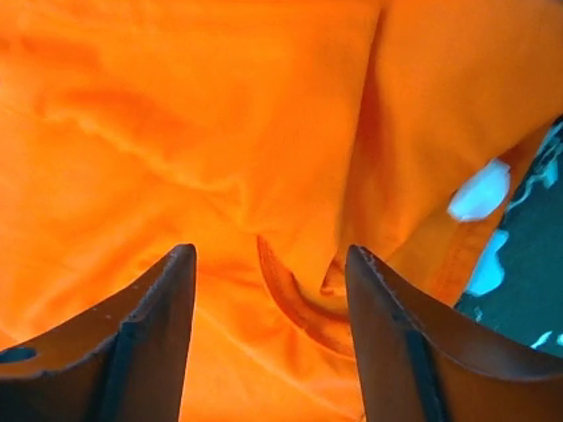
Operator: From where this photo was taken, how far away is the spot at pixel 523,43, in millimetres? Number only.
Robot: 171
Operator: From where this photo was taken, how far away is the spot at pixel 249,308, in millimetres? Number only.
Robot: 235
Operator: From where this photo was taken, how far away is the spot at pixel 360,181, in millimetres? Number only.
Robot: 209
